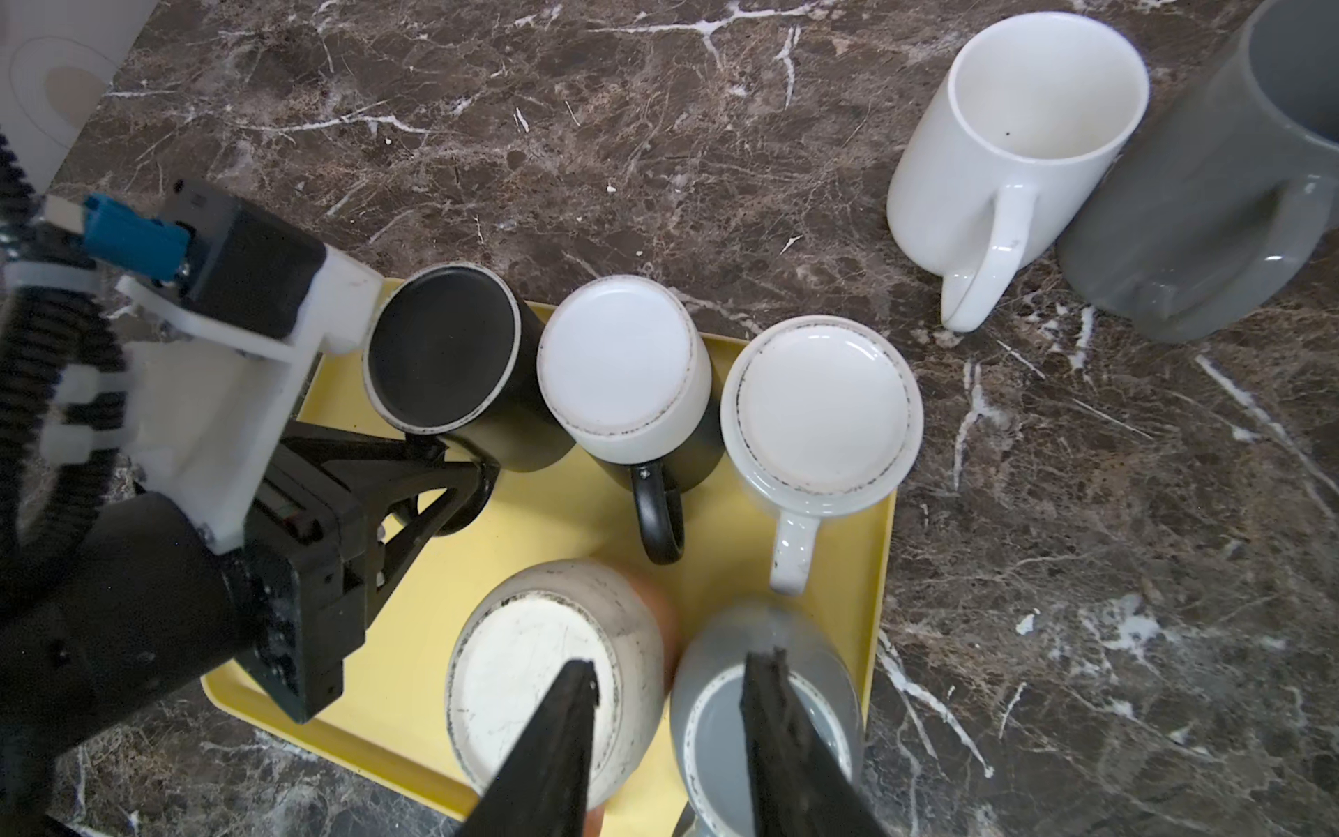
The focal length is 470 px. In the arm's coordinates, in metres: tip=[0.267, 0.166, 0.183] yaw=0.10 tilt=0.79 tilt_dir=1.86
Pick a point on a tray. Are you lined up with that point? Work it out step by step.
Tray: at (560, 513)
Going straight down, the gripper lands at: (710, 622)
Error right in the image ≈ -0.094 m
Error up in the image ≈ 0.051 m
Image right, in the arm's axes = (cos(yaw), sin(yaw)) = (cos(0.10), sin(0.10)) = (0.995, 0.100)
Image up, in the arm's axes = (-sin(yaw), cos(yaw)) = (-0.100, 0.995)
Move = error right × image right + error up × image up = -0.094 × (0.995, 0.100) + 0.051 × (-0.100, 0.995) = (-0.099, 0.041) m
Target = tip + move = (0.267, 0.166) + (-0.099, 0.041) = (0.168, 0.207) m
Distance to move = √((-0.099)² + 0.041²) = 0.107 m
Lined up (within 0.02 m)? 0.107 ≥ 0.02, so no
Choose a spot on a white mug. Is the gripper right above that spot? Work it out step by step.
White mug: at (1039, 102)
Going straight down, the gripper lands at: (710, 622)
Error right in the image ≈ 0.183 m
Error up in the image ≈ 0.242 m
Image right, in the arm's axes = (cos(yaw), sin(yaw)) = (cos(0.10), sin(0.10)) = (0.995, 0.100)
Image up, in the arm's axes = (-sin(yaw), cos(yaw)) = (-0.100, 0.995)
Move = error right × image right + error up × image up = 0.183 × (0.995, 0.100) + 0.242 × (-0.100, 0.995) = (0.158, 0.259) m
Target = tip + move = (0.267, 0.166) + (0.158, 0.259) = (0.425, 0.425) m
Distance to move = √(0.158² + 0.259²) = 0.303 m
Lined up (within 0.02 m)? 0.303 ≥ 0.02, so no
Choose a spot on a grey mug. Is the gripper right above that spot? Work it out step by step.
Grey mug: at (1206, 219)
Going straight down, the gripper lands at: (710, 622)
Error right in the image ≈ 0.216 m
Error up in the image ≈ 0.151 m
Image right, in the arm's axes = (cos(yaw), sin(yaw)) = (cos(0.10), sin(0.10)) = (0.995, 0.100)
Image up, in the arm's axes = (-sin(yaw), cos(yaw)) = (-0.100, 0.995)
Move = error right × image right + error up × image up = 0.216 × (0.995, 0.100) + 0.151 × (-0.100, 0.995) = (0.200, 0.172) m
Target = tip + move = (0.267, 0.166) + (0.200, 0.172) = (0.467, 0.338) m
Distance to move = √(0.200² + 0.172²) = 0.264 m
Lined up (within 0.02 m)? 0.264 ≥ 0.02, so no
